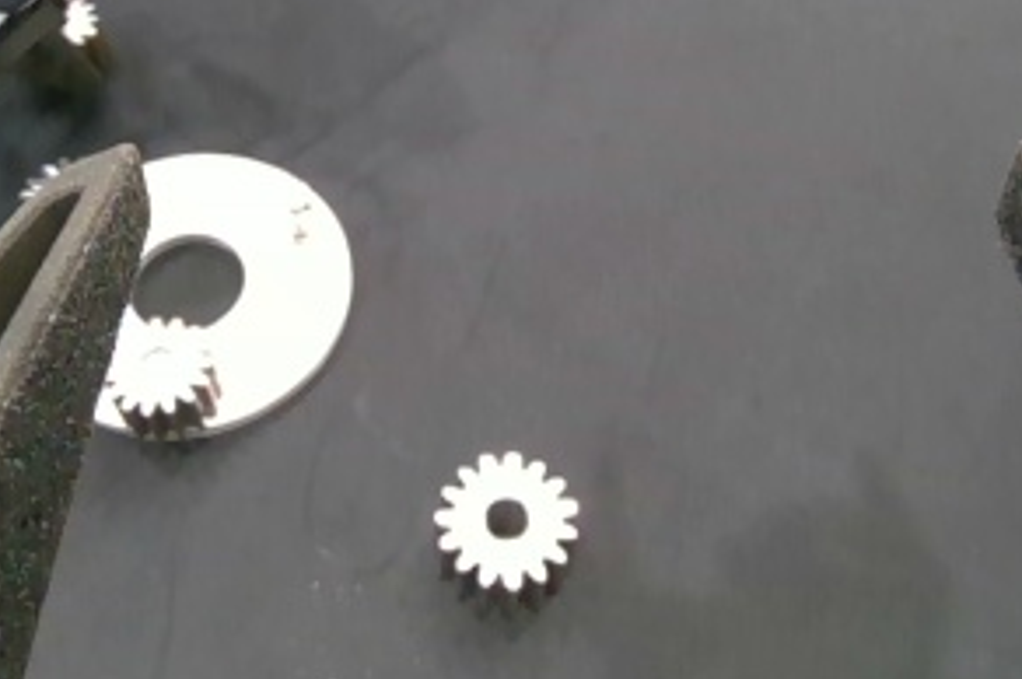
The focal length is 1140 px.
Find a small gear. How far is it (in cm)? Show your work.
Position in the image: (505, 516)
Endpoints: (445, 503), (570, 549)
Apparent size = √((570 − 445)² + (549 − 503)²) = 133 px
True size ≈ 4.8 cm
Depth = focal length × true size ÷ apparent size = 1140 × 4.8 ÷ 133 = 41.1 cm
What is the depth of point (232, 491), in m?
0.441
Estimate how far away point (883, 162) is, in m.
0.535
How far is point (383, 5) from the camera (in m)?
0.591
